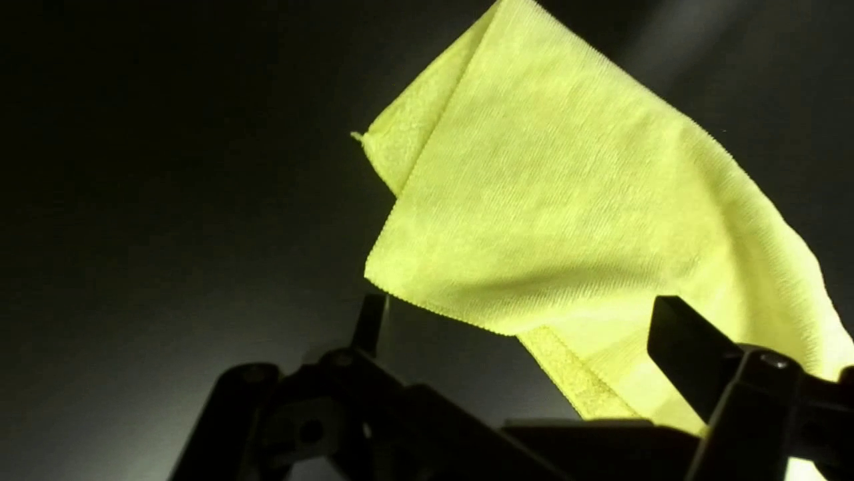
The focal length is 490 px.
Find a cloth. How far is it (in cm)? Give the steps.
Location: (579, 209)
Opposite edges: (528, 350), (696, 126)
Size in the image = sqrt((696 - 528)^2 + (350 - 126)^2) = 280 px
Physical size: about 15.7 cm
Distance from the camera = focal length * physical size / size in the image = 490 * 15.7 / 280 = 27.5 cm
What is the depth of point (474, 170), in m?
0.273
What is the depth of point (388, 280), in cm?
28.2
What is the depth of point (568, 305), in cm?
26.7
